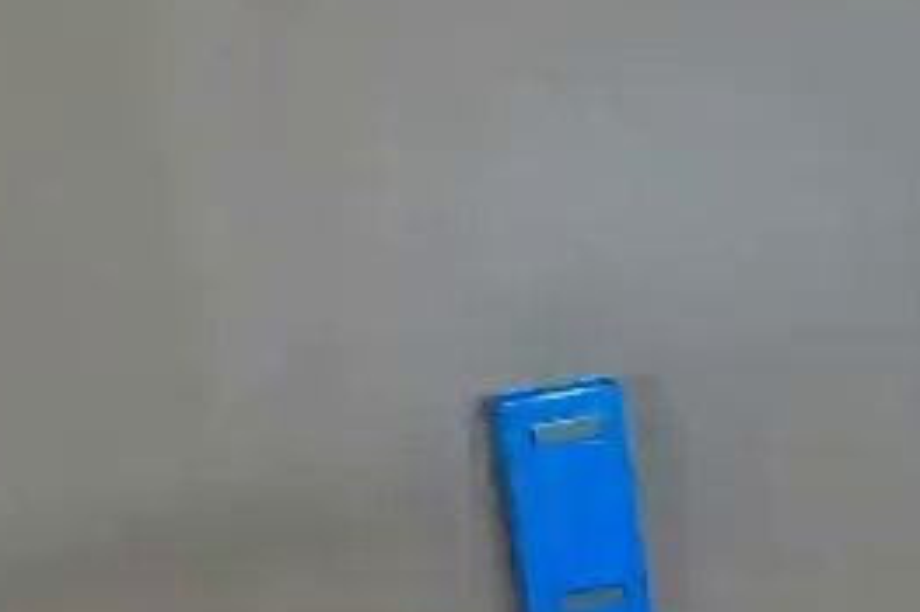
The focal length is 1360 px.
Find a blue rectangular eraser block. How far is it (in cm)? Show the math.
Pixel: (557, 435)
Endpoints: (507, 521), (635, 503)
Size in the image = √((635 − 507)² + (521 − 503)²) = 129 px
Real size ≈ 5.4 cm
Depth = focal length × real size ÷ size in the image = 1360 × 5.4 ÷ 129 = 56.9 cm
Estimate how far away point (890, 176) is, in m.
0.583
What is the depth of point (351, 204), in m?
0.584
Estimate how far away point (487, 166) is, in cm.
58.3
